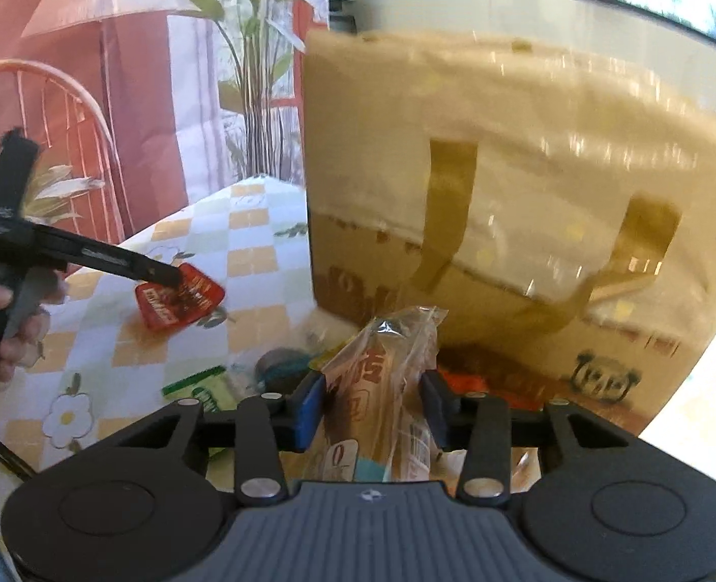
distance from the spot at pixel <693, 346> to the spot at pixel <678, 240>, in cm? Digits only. 6.9
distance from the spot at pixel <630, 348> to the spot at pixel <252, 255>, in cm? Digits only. 37.0
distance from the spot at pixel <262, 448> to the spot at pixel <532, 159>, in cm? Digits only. 17.3
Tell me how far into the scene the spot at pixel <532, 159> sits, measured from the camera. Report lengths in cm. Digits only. 16.7
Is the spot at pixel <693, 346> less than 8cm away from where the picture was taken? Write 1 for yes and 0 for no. 0
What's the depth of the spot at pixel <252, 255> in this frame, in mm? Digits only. 413
